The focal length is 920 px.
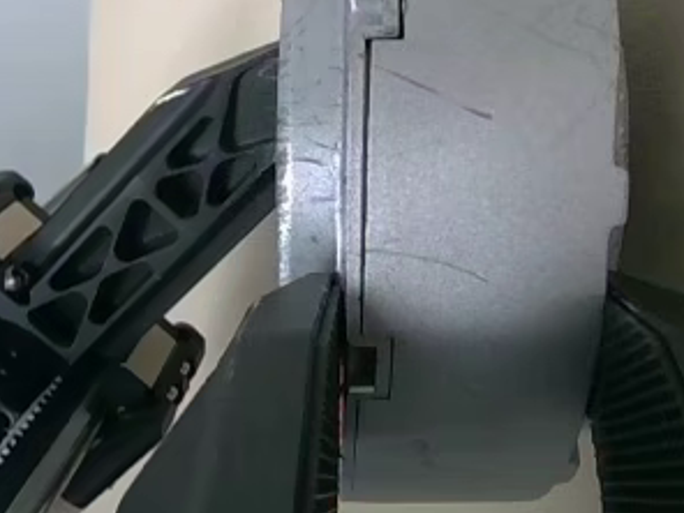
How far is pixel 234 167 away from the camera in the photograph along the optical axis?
0.496 feet

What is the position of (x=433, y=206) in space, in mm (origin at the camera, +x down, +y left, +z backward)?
(-5, -9, -84)

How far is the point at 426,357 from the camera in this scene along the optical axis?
88 mm

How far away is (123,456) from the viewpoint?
0.169 meters

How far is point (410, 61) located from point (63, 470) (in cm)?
10.2

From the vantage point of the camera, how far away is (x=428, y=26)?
8.6 centimetres

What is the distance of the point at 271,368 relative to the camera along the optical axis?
0.074m

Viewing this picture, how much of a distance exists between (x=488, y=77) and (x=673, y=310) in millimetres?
27

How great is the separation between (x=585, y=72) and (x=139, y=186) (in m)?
0.087

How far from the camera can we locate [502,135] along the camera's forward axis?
84mm

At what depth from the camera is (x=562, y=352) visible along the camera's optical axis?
87 millimetres

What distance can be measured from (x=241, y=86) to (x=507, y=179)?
0.244 feet

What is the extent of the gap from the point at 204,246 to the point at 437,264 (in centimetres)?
7.7

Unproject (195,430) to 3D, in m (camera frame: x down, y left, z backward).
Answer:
(0.013, 0.011, -0.072)

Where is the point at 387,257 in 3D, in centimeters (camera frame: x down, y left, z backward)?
(0.0, -0.4, -8.5)

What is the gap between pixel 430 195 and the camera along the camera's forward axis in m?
0.084

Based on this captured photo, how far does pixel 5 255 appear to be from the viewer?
15.6cm

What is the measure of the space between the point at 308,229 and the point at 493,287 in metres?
0.020
